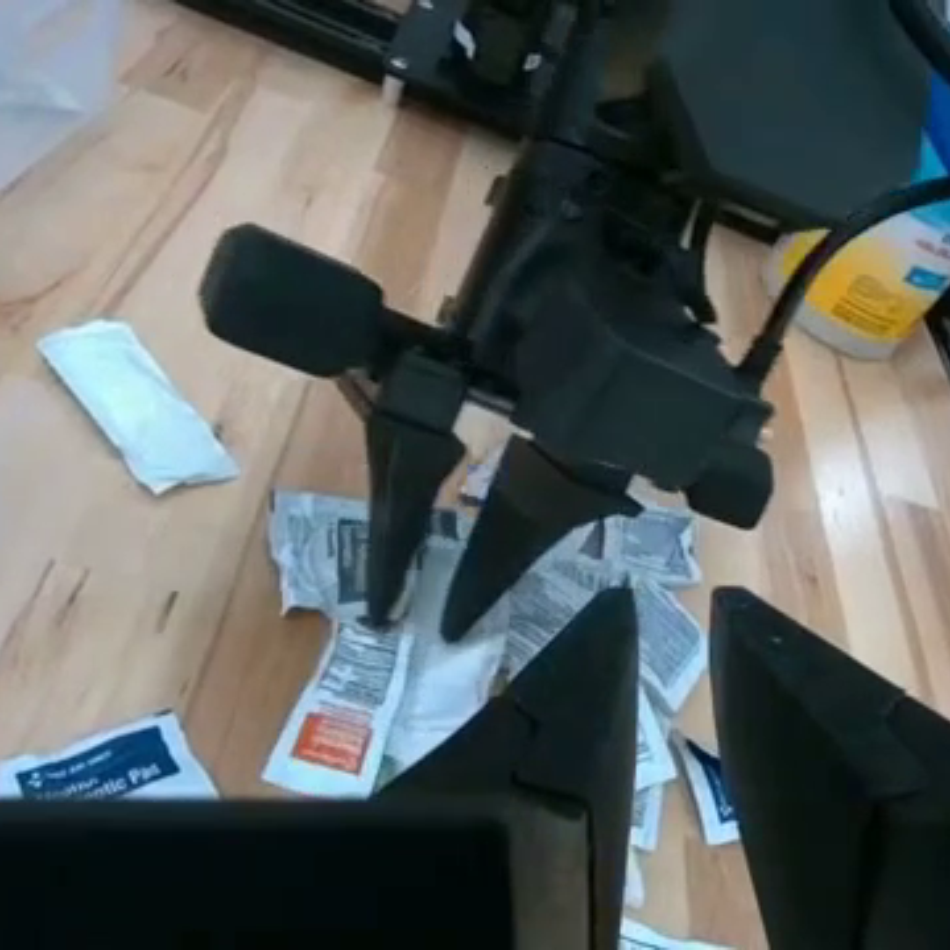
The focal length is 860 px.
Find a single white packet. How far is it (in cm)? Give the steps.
Location: (138, 405)
Endpoints: (103, 434), (170, 383)
Apparent size = √((170 − 103)² + (434 − 383)²) = 84 px
Physical size ≈ 3.2 cm
Depth = focal length × physical size / apparent size = 860 × 3.2 / 84 = 32.8 cm
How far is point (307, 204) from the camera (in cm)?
43.7
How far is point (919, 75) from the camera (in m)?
0.18
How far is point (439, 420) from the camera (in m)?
0.25
